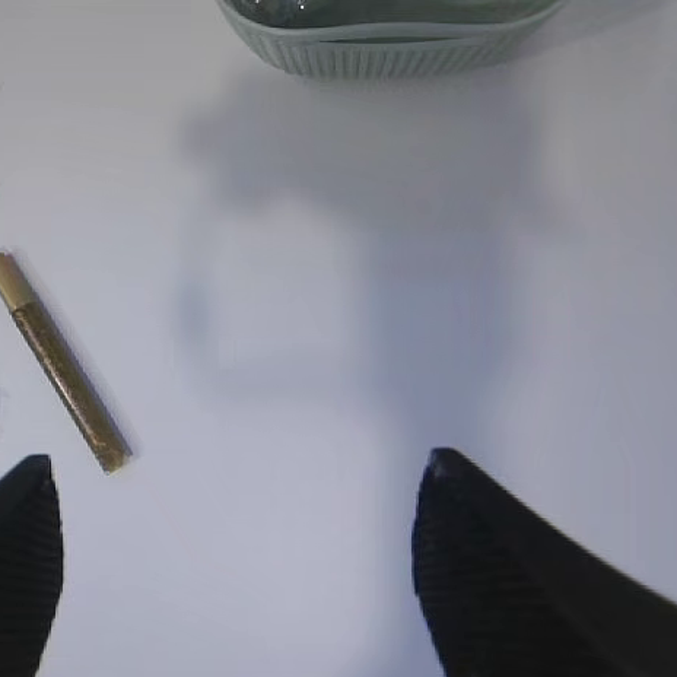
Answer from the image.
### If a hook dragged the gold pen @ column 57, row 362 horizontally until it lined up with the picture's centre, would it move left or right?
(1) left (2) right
2

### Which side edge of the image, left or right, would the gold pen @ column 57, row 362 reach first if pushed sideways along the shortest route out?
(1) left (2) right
1

